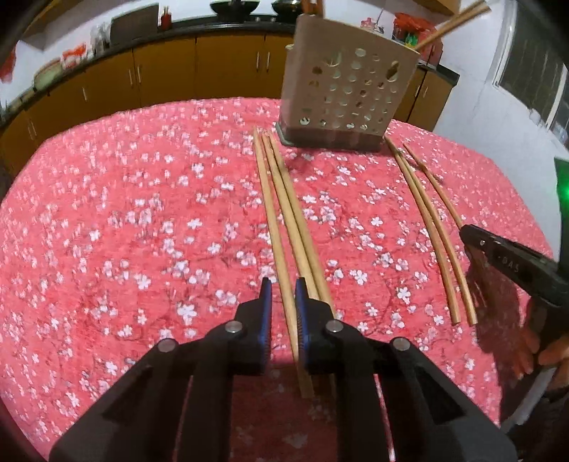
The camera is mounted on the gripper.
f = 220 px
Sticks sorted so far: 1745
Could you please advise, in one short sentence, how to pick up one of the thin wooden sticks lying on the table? Grip it gently around the middle so that it stays balanced.
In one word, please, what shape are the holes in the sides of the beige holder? Oval
Range to the beige perforated utensil holder at [347, 96] in cm? ~18.2 cm
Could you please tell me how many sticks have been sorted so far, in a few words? 1745 sticks
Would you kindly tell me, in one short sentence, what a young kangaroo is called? A young kangaroo is called a joey.
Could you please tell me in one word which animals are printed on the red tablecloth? Flowers
